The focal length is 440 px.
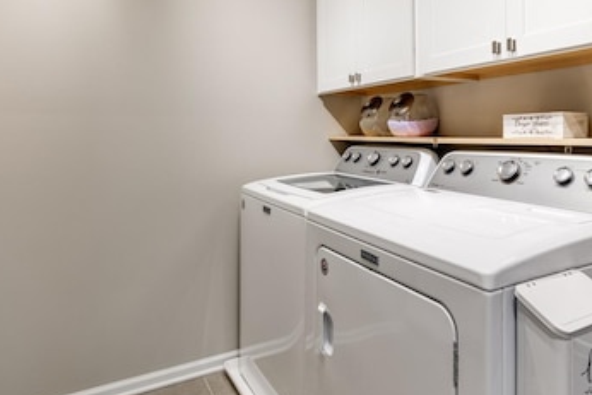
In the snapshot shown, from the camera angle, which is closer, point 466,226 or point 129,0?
point 466,226

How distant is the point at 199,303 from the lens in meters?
2.40

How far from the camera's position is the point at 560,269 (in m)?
0.93

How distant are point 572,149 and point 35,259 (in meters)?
2.23

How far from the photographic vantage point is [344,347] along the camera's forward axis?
4.32 ft

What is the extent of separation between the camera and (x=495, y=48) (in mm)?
1412

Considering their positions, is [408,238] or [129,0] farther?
[129,0]

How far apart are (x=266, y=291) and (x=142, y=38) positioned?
131cm

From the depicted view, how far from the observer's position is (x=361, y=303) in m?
1.22

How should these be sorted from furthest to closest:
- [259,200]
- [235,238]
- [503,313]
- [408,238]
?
[235,238] > [259,200] > [408,238] > [503,313]

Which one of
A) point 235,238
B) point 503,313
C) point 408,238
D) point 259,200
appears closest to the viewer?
point 503,313

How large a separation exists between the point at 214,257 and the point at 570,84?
1.83 meters

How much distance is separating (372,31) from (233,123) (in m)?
0.87

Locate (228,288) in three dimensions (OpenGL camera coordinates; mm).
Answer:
(-341, -458, -2461)

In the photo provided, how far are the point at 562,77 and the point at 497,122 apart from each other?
340 millimetres

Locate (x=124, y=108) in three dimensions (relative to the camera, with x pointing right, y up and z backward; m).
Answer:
(-0.79, 0.43, -2.11)

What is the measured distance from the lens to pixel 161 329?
2.34 metres

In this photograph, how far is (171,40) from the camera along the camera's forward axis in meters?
2.15

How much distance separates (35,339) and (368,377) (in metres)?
1.58

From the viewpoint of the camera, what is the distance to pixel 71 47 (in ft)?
6.49

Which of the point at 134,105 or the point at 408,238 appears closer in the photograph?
the point at 408,238

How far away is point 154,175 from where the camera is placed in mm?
2217

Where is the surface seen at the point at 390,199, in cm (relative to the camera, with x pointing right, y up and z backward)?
(34, 0, -154)
